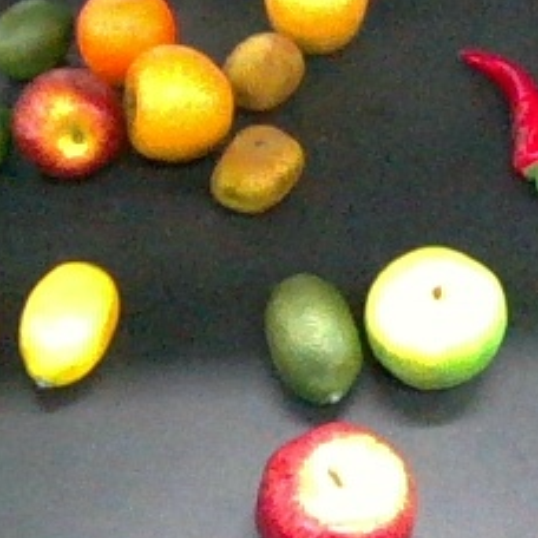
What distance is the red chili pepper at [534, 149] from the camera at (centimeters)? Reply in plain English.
The red chili pepper at [534, 149] sits 69.6 cm from the camera.
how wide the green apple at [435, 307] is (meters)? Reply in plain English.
To fit around the green apple at [435, 307], the fingers should spread 0.085 m.
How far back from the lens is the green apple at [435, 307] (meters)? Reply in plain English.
From where the picture was taken, the green apple at [435, 307] is about 0.549 m away.
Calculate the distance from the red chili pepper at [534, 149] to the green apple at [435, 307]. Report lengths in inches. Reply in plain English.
The vector from the red chili pepper at [534, 149] to the green apple at [435, 307] has a length of 8.3 in.
